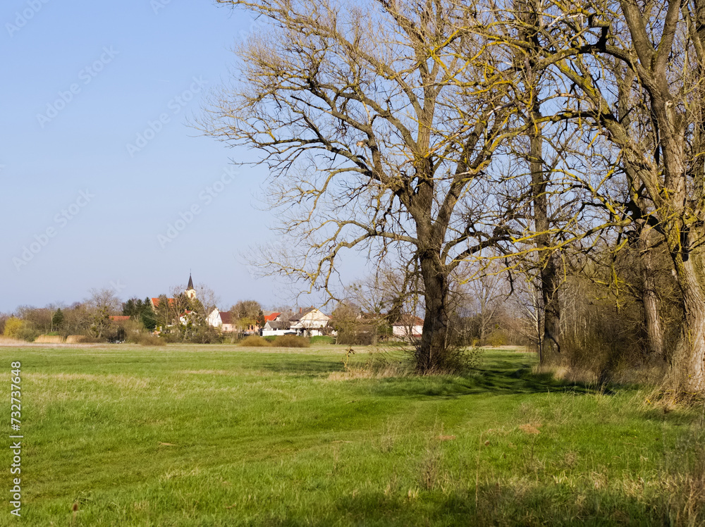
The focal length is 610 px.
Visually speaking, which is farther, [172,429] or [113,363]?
[113,363]

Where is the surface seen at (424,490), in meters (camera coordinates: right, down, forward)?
(0.72, 2.29, 6.16)

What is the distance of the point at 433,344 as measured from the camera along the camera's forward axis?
68.6 ft

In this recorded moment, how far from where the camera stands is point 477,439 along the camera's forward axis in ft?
28.8

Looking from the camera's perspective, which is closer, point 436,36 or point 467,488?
point 467,488

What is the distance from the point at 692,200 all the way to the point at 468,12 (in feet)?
17.7

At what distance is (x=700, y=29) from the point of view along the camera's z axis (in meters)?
12.1

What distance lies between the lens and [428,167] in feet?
52.2

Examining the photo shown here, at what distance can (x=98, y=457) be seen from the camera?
30.3 feet

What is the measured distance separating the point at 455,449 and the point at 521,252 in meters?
3.19

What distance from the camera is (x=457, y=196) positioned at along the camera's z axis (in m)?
19.4

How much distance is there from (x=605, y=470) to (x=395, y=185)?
12.5 metres

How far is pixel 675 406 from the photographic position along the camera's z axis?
428 inches

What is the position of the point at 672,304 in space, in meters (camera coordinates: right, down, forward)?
(9.92, 1.28, 18.94)

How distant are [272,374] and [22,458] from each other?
1598 centimetres

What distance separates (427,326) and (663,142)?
437 inches

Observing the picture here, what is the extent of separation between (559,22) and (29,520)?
10.7 metres

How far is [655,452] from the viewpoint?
25.1 feet

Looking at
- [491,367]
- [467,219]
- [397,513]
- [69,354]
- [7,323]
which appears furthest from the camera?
[7,323]

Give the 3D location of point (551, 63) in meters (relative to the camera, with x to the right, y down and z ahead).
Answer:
(3.51, -3.54, 10.77)

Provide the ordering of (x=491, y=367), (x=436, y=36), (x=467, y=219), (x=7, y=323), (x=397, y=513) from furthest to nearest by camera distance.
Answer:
(x=7, y=323) → (x=491, y=367) → (x=467, y=219) → (x=436, y=36) → (x=397, y=513)

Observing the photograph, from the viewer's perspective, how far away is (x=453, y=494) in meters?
5.86

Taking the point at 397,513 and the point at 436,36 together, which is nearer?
the point at 397,513
